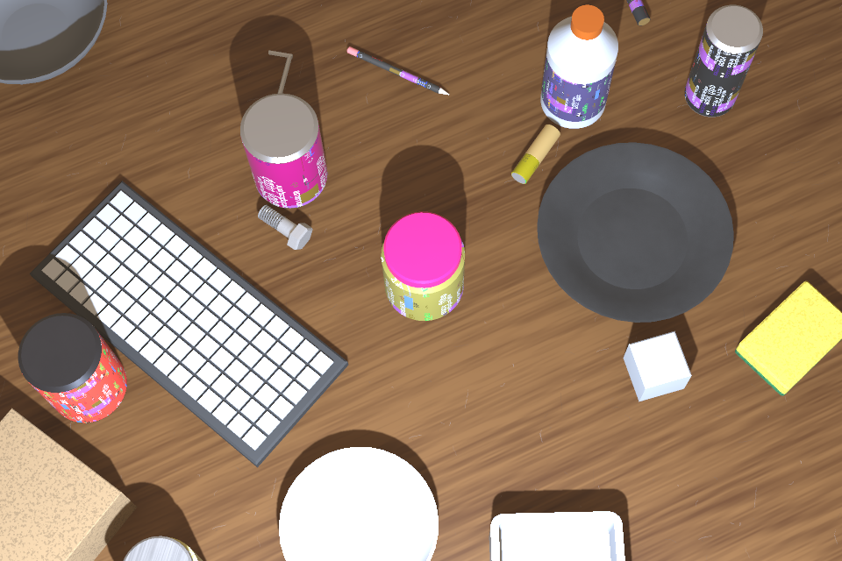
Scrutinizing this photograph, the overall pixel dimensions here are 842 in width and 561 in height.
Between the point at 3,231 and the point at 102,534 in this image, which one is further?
the point at 3,231

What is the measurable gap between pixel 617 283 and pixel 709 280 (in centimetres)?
8.9

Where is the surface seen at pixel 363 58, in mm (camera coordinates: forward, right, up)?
(1402, -60, 233)

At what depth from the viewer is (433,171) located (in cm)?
136.0

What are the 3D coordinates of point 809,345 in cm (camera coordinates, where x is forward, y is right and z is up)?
(126.1, 36.6, -6.1)

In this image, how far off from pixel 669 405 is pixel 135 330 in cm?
51.4

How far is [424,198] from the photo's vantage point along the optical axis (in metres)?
1.349

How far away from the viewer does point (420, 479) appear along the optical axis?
1212 millimetres

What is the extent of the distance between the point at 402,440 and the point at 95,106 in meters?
0.481

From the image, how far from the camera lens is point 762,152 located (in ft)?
4.466

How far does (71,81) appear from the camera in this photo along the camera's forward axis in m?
1.404

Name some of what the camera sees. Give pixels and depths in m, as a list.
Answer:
- hex key (286, 67): 1.401 m
- sponge (792, 338): 1.263 m

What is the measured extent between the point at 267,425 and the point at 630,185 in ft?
1.420

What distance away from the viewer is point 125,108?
1392 mm

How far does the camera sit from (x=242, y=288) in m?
1.299

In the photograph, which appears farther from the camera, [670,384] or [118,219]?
[118,219]

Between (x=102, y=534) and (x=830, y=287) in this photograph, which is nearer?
(x=102, y=534)

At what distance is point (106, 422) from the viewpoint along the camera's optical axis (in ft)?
4.168
